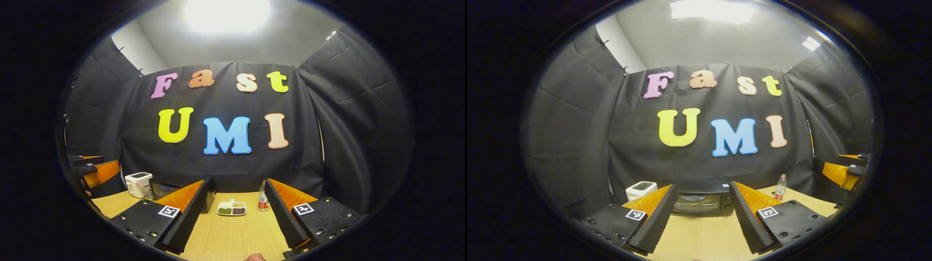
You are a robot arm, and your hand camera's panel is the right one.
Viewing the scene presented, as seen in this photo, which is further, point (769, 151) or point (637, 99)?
point (637, 99)

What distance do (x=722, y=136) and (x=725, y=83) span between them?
595 millimetres

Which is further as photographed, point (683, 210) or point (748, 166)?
point (748, 166)

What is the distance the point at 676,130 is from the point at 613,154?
0.645m

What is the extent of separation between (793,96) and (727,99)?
2.463 feet

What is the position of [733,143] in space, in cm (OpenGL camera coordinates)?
(25.7, -9.3, -84.3)

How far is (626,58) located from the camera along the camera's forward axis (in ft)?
5.308

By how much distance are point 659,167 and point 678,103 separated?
2.066ft

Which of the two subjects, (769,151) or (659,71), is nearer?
(769,151)

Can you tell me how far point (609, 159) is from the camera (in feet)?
2.627

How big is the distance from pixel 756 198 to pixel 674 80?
4.102 feet

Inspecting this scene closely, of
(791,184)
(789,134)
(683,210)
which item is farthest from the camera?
(789,134)

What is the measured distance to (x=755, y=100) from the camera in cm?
93.5

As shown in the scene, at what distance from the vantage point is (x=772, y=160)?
781mm

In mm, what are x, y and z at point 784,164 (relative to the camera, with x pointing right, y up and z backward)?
(725, -311, -756)

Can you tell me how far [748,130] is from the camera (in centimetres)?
86.0

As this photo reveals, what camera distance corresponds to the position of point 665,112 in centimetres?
95.0

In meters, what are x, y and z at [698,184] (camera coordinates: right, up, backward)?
(-0.004, -0.327, -0.582)

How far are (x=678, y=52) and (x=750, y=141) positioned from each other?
269.9 centimetres

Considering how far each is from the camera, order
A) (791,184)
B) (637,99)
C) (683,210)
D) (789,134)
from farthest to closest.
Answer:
(637,99) → (789,134) → (791,184) → (683,210)

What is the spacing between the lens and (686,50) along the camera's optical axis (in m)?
2.030

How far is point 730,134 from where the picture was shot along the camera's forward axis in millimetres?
862

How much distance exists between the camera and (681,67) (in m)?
1.154
